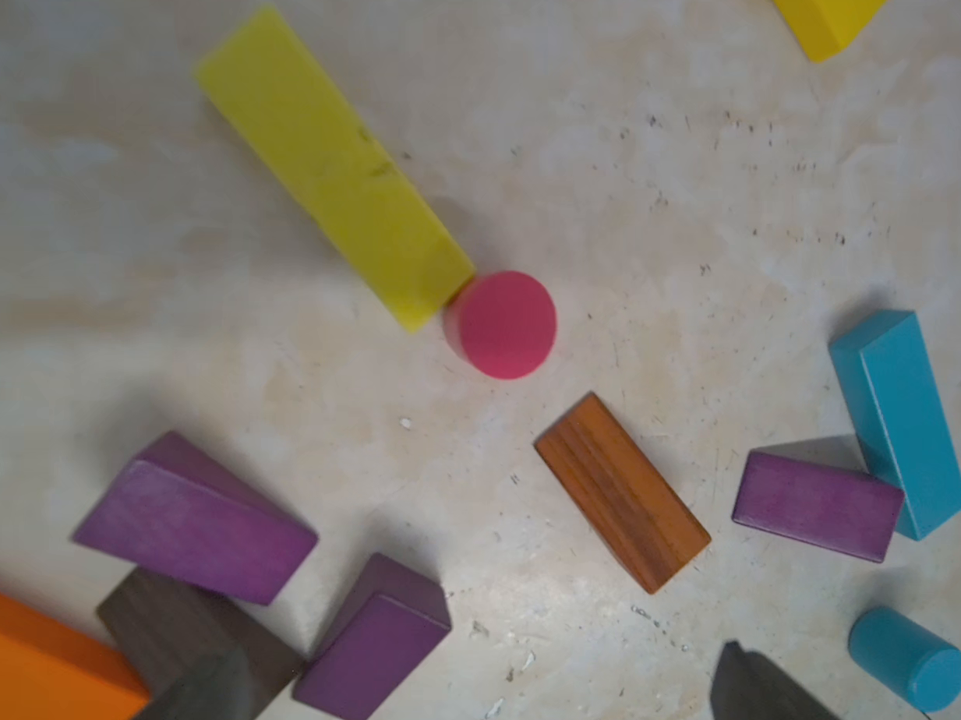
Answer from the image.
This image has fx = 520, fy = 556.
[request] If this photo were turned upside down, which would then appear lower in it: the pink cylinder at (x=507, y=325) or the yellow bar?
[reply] The yellow bar
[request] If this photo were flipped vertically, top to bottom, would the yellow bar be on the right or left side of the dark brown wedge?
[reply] Right
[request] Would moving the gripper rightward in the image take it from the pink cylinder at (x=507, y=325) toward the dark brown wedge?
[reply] No
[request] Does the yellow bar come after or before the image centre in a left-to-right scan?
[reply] Before
